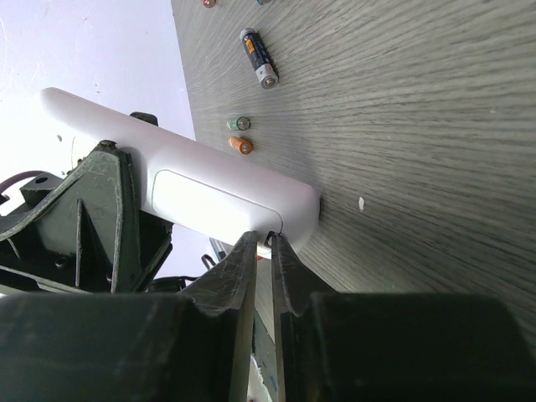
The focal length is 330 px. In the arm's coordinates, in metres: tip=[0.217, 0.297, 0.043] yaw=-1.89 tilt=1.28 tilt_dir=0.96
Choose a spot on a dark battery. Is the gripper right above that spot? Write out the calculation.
Dark battery: at (252, 42)
Going straight down, the gripper lands at: (302, 232)
Error right in the image ≈ -0.081 m
Error up in the image ≈ 0.070 m
Image right, in the arm's axes = (cos(yaw), sin(yaw)) = (cos(-1.89), sin(-1.89)) = (-0.314, -0.949)
Image up, in the arm's axes = (-sin(yaw), cos(yaw)) = (0.949, -0.314)
Move = error right × image right + error up × image up = -0.081 × (-0.314, -0.949) + 0.070 × (0.949, -0.314) = (0.092, 0.055) m
Goal = tip + move = (0.217, 0.297) + (0.092, 0.055) = (0.309, 0.352) m
Distance to move = √(0.092² + 0.055²) = 0.107 m
Lined up (within 0.02 m)? 0.107 ≥ 0.02, so no
